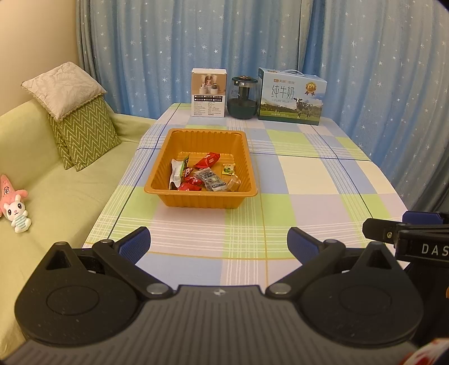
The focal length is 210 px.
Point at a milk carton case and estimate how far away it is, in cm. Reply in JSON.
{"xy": [292, 98], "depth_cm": 76.7}
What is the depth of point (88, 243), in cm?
33.7
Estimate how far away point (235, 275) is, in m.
0.319
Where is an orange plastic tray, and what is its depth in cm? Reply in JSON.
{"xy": [197, 143], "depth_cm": 59.4}
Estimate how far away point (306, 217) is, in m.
0.425
